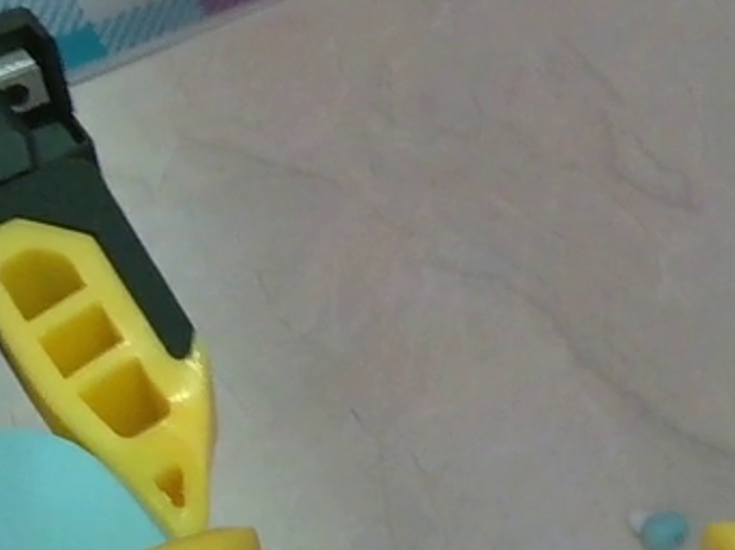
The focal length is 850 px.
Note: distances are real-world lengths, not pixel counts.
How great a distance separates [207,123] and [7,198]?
47.3cm

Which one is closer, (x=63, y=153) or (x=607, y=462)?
(x=63, y=153)

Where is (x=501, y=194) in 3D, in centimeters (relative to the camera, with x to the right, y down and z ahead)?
(8.5, -5.1, 52.4)

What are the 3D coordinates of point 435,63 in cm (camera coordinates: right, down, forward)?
(4.9, -15.1, 59.8)

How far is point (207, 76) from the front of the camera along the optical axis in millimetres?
630

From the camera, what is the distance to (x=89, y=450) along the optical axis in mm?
137

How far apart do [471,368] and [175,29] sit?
0.44 metres

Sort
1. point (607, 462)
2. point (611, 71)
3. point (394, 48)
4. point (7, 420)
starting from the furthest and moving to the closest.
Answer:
point (394, 48) → point (611, 71) → point (7, 420) → point (607, 462)

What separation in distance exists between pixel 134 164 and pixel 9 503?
495mm

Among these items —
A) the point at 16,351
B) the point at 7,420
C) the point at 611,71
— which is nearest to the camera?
the point at 16,351

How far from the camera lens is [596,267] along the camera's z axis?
483mm

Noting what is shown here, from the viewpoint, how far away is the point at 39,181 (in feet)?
0.47

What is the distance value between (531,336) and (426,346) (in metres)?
0.06

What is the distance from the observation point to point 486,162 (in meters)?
0.54

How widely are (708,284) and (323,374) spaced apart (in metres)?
0.22

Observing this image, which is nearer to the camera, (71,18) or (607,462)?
(607,462)

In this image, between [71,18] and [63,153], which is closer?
[63,153]

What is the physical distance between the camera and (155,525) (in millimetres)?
125

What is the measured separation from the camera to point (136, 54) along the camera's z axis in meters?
0.67

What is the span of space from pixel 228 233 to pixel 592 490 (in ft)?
0.90

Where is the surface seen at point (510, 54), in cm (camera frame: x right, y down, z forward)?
(10.2, -15.7, 59.0)

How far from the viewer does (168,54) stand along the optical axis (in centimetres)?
65.0

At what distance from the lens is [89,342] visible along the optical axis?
144mm
